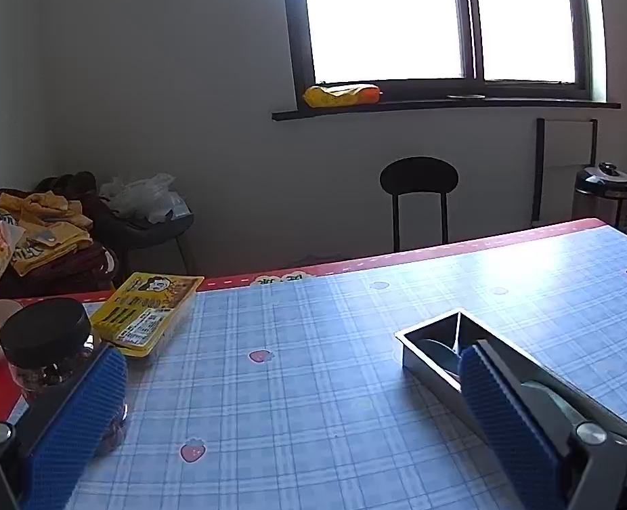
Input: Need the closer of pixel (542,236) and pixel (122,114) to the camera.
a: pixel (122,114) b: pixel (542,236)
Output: b
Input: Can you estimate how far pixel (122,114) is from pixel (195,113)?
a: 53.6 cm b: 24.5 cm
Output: b
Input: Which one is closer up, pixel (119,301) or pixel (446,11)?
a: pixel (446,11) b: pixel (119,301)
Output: b
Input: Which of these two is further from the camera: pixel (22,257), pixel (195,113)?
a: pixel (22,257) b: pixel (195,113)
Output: b
